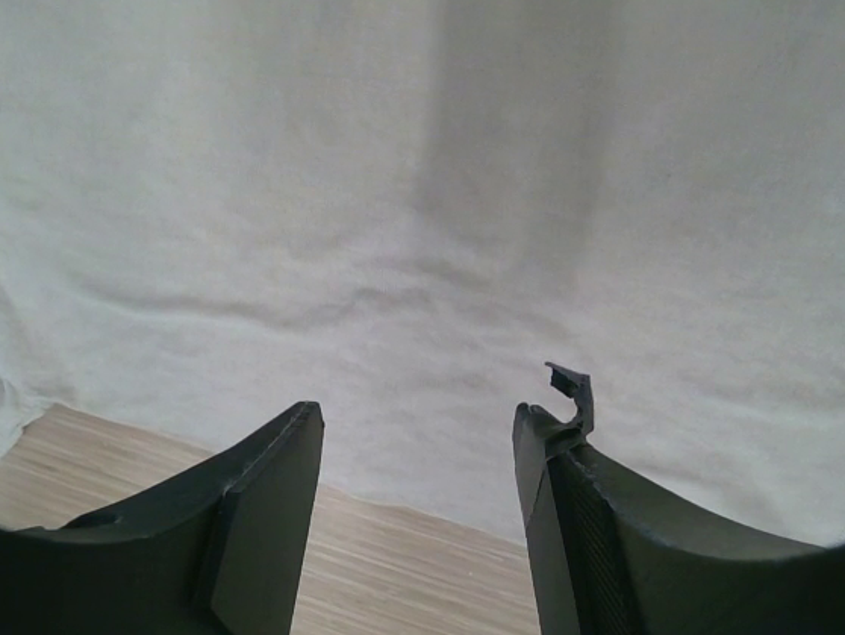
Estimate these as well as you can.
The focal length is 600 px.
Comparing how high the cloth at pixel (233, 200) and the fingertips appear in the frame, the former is higher.
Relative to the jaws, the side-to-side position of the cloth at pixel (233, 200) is 2.7 inches to the left.
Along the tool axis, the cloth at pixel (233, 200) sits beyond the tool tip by 3.9 inches.
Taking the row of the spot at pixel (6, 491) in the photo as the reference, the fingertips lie above it.
